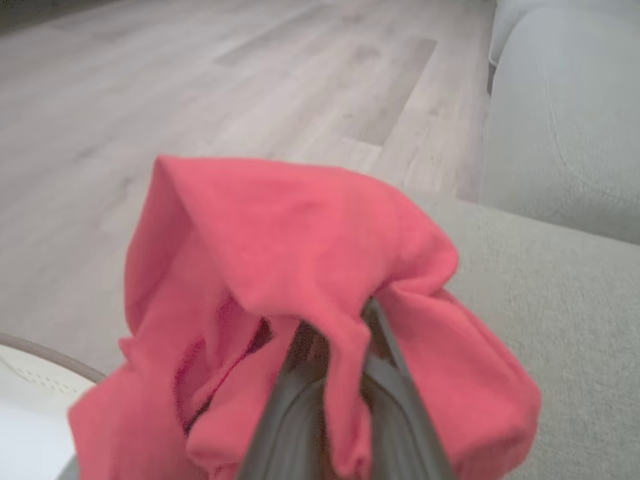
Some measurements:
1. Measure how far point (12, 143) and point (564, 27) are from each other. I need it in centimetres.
About 136.9 centimetres
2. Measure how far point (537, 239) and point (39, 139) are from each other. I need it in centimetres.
About 119.9 centimetres
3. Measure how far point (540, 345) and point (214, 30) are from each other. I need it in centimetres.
About 199.7 centimetres
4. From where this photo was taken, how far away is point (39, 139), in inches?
About 42.9 inches
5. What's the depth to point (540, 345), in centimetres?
About 22.8 centimetres
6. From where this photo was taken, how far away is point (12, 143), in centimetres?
About 106.6 centimetres
